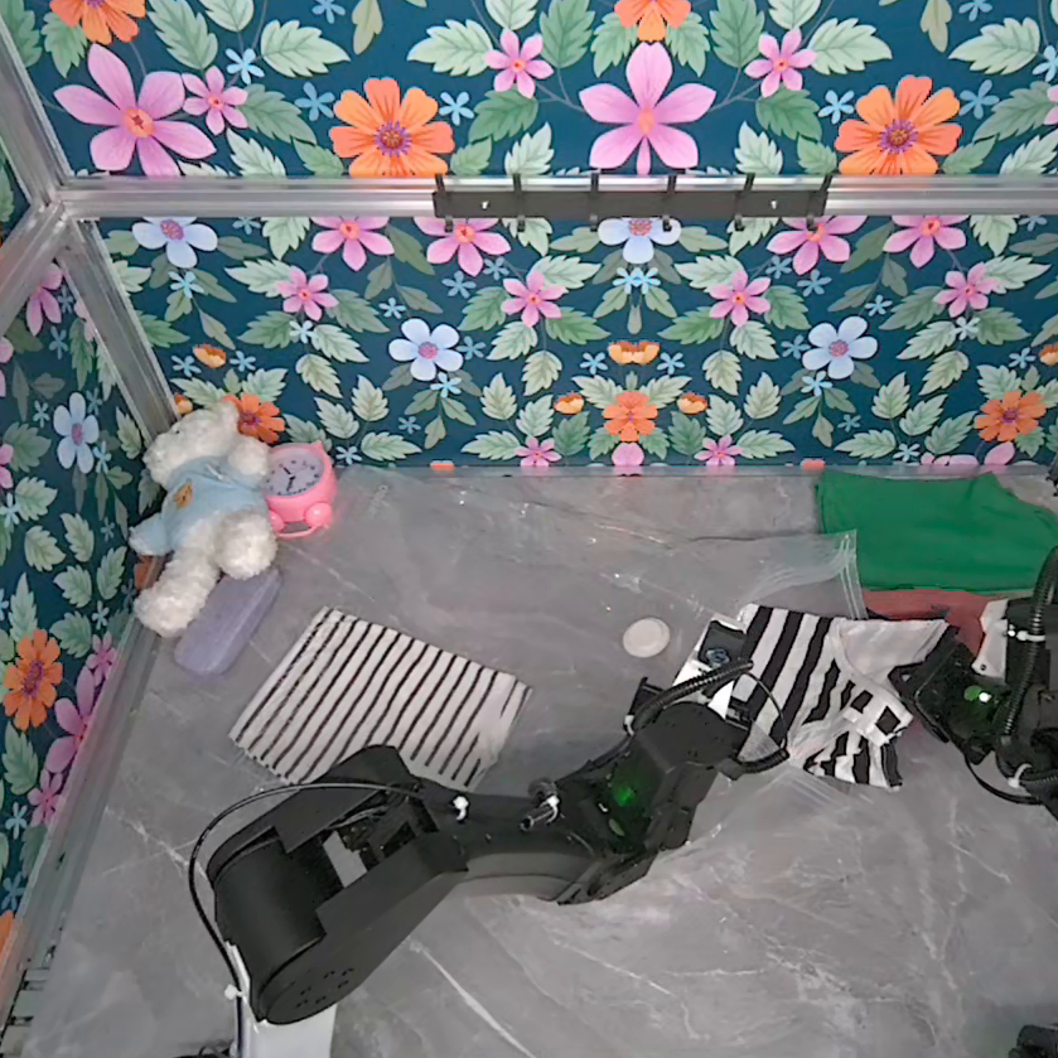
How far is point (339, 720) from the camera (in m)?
0.991
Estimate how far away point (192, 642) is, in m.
1.025
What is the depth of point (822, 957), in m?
0.844
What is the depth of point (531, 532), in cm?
115.8
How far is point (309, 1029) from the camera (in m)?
0.568
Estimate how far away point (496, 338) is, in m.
1.111
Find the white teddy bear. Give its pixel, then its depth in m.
(211, 518), 1.076 m
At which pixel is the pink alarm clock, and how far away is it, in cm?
(298, 479), 118.9 cm
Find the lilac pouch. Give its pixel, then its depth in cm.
(238, 607), 104.7 cm
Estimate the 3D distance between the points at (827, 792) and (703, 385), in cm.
53.1
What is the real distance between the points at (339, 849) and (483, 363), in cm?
72.3
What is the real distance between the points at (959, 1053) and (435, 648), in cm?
63.7
